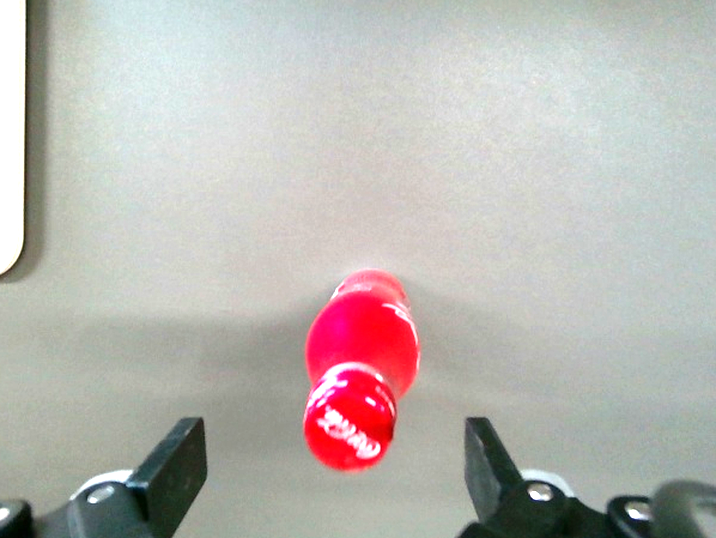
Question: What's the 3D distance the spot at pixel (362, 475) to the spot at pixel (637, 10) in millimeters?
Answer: 358

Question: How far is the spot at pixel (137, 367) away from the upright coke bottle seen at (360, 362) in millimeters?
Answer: 247

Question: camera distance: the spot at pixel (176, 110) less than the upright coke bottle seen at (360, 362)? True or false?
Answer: False.

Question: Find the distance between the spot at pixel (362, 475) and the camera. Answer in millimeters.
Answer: 329

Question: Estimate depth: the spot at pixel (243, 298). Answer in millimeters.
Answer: 319

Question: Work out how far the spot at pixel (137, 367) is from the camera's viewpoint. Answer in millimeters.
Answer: 328

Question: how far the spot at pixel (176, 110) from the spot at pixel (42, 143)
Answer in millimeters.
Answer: 98

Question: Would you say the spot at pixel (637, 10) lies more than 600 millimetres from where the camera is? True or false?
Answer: False.

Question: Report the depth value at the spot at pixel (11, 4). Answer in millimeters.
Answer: 304

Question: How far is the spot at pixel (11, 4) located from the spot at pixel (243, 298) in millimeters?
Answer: 248

